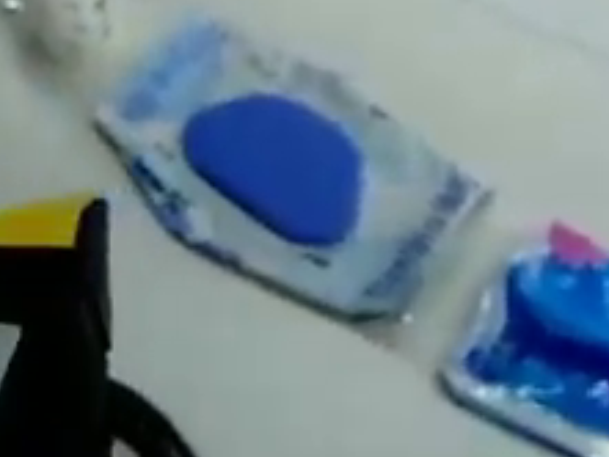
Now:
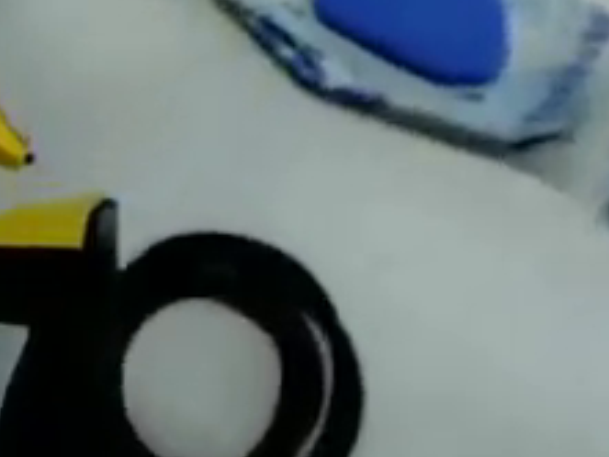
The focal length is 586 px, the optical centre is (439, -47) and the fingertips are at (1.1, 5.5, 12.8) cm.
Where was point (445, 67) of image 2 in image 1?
[297, 228]
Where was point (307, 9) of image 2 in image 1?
[177, 152]
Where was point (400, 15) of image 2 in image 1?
[261, 167]
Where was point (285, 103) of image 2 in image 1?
[155, 246]
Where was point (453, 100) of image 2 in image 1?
[302, 263]
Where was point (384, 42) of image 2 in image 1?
[244, 195]
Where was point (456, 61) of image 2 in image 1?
[307, 223]
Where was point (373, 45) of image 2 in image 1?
[235, 196]
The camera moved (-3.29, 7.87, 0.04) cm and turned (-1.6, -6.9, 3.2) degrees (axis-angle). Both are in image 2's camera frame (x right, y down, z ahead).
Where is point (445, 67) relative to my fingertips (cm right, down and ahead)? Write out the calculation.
Same point in image 1: (297, 228)
Lens distortion: too large to triangulate
Depth ≈ 26.8 cm
Right of the camera = (x - centre x) · depth / focal length = (445 - 439) · 26.8 / 586 = 0.3 cm
Down from the camera = (y - centre y) · depth / focal length = (67 - (-47)) · 26.8 / 586 = 5.2 cm
From the fingertips = (right, down, depth) - fingertips = (0.3, 5.2, 26.8) - (1.1, 5.5, 12.8) = (-0.8, -0.3, 14.0) cm
Between the fingers? no
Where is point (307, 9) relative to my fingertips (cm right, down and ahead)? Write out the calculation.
Same point in image 1: (177, 152)
Lens distortion: too large to triangulate
Depth ≈ 30.3 cm
Right of the camera ≈ -7.0 cm
Down from the camera ≈ 3.0 cm
From the fingertips = (right, down, depth) - fingertips = (-7.0, 3.0, 30.3) - (1.1, 5.5, 12.8) = (-8.1, -2.5, 17.5) cm
Between the fingers? no
